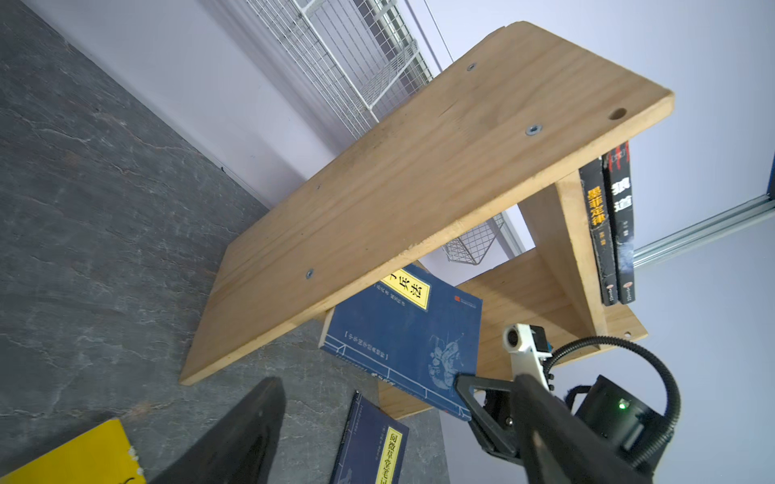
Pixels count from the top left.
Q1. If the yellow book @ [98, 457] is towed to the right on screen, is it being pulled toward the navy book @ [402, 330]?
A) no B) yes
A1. B

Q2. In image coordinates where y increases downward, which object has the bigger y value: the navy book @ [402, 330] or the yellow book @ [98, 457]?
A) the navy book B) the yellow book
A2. B

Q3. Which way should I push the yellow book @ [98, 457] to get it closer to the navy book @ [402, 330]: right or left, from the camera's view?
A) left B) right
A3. B

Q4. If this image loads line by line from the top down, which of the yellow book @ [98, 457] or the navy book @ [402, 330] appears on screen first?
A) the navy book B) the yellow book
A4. A

